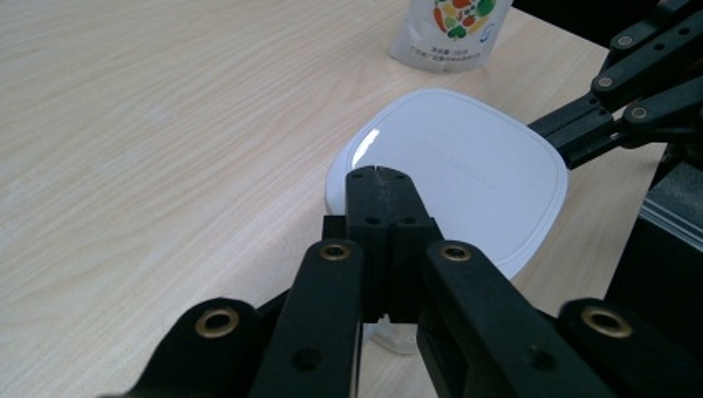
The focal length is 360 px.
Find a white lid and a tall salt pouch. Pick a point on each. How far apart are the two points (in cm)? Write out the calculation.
White lid: at (486, 169), depth ≈ 11.9 cm
Tall salt pouch: at (450, 29), depth ≈ 31.2 cm
Gap across the image ≈ 14.4 cm
Depth gap = 31.2 − 11.9 = 19.3 cm
Distance = √(gap across the image² + depth gap²) = √(14.4² + 19.3²) = 24.1 cm
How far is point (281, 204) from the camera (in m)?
0.250
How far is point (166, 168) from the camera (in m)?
0.259
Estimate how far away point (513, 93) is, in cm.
35.6
